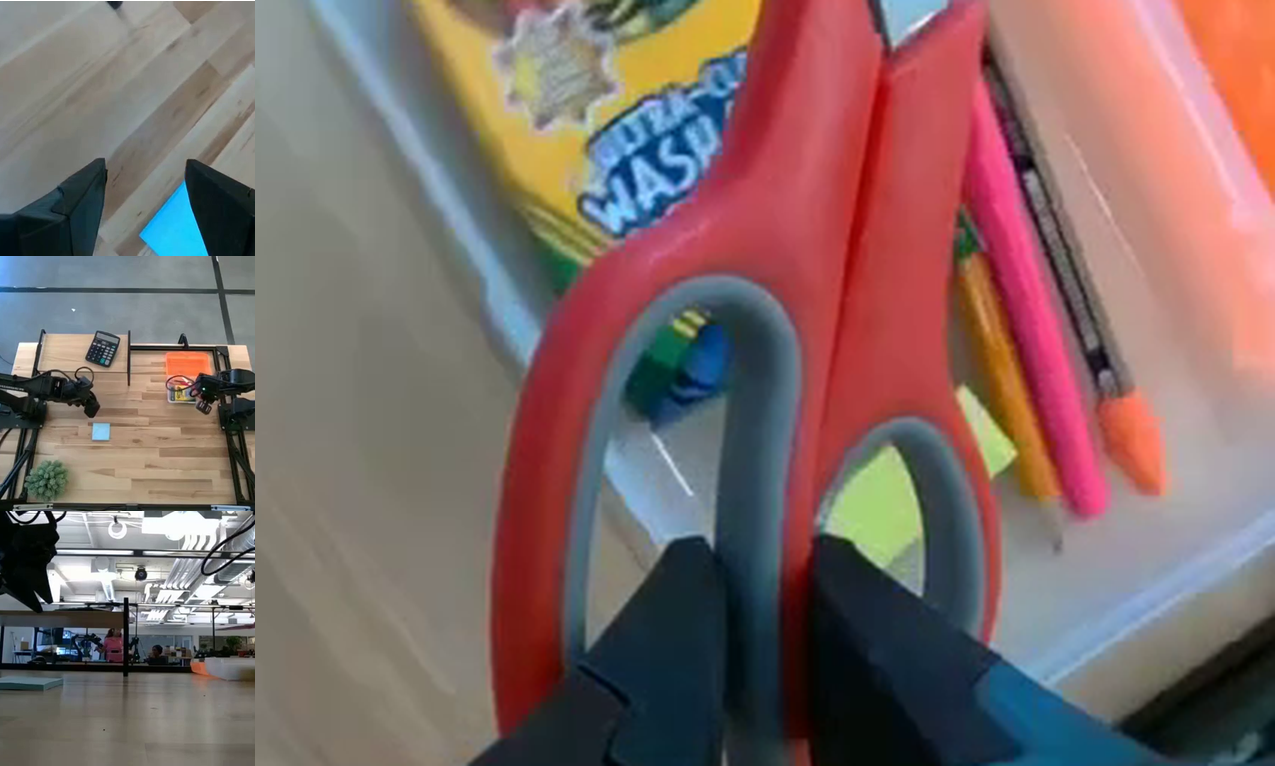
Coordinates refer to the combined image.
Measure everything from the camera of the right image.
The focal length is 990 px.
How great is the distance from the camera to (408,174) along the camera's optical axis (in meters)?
0.197

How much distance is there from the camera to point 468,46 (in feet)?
0.562

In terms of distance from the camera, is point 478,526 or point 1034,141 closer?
point 478,526

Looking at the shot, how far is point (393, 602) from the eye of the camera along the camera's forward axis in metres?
0.201

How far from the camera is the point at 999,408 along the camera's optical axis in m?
0.226

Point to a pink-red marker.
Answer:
(1037,321)

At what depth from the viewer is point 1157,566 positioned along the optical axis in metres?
0.241

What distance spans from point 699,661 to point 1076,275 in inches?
6.98

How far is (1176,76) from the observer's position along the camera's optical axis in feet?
0.765

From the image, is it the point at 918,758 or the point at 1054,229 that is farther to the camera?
the point at 1054,229

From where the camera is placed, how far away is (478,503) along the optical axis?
20.4cm

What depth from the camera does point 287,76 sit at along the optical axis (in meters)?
0.191

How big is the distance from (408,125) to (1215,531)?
0.672 feet

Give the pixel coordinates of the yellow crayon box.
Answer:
[574, 29]

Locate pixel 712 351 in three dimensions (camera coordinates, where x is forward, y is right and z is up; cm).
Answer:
(18.3, -1.0, 0.6)

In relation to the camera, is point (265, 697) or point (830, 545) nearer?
point (830, 545)

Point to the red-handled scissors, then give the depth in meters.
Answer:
(778, 381), 0.092 meters

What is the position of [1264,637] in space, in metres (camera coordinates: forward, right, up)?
(0.245, 0.119, -0.061)

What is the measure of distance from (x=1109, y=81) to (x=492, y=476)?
16.2cm

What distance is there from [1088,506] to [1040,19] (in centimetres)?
10.8
